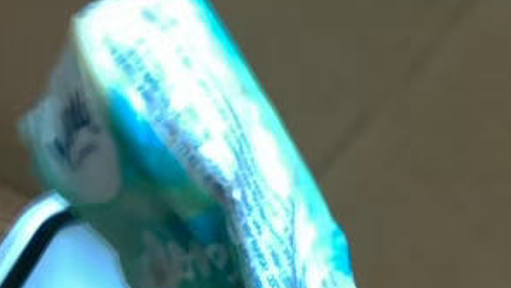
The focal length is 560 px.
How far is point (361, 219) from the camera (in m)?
0.273
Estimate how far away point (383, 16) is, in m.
0.221
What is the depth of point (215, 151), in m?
0.088
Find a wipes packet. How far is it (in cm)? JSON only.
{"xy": [163, 150], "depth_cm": 8.7}
